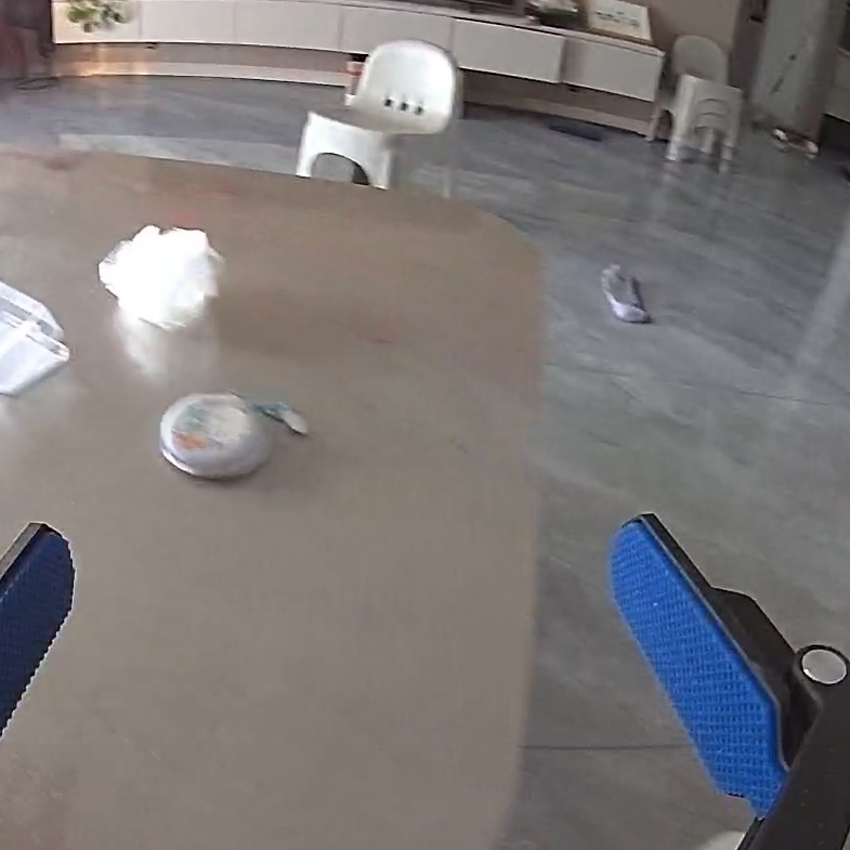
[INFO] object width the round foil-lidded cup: 6 centimeters.
